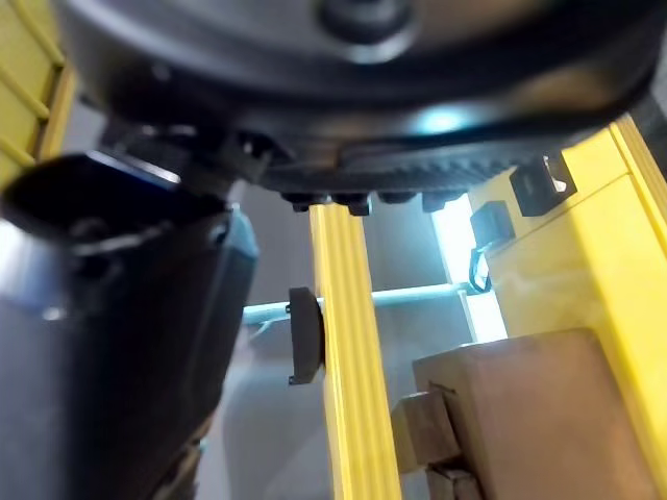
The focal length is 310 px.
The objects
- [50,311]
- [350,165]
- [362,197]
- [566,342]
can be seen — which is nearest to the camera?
[50,311]

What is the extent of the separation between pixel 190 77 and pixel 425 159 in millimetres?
45

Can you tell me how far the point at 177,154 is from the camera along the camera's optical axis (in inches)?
2.25

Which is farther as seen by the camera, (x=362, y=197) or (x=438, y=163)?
(x=362, y=197)

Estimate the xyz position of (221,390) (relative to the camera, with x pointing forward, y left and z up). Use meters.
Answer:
(0.076, 0.029, -0.032)

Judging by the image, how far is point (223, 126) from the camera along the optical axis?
55mm

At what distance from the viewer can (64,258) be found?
0.158ft

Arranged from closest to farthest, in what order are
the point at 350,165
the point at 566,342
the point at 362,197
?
the point at 350,165
the point at 362,197
the point at 566,342

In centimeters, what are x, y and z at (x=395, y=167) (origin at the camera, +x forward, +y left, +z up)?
(6.8, -1.2, 2.0)

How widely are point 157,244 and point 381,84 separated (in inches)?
1.82

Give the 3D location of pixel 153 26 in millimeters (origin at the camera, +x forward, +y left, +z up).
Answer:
(45, 27, 34)

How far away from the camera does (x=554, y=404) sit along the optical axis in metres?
0.44

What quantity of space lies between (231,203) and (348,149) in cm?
2.7

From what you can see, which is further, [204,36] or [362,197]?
[362,197]

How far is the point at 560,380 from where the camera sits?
456 millimetres

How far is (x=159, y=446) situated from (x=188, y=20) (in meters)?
0.07

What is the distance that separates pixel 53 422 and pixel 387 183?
7.6 centimetres

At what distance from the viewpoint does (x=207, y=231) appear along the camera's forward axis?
6.1cm

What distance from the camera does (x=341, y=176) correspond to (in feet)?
0.24

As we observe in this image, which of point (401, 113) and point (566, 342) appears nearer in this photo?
point (401, 113)

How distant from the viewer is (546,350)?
47.1 centimetres

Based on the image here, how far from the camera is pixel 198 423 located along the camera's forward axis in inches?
2.63
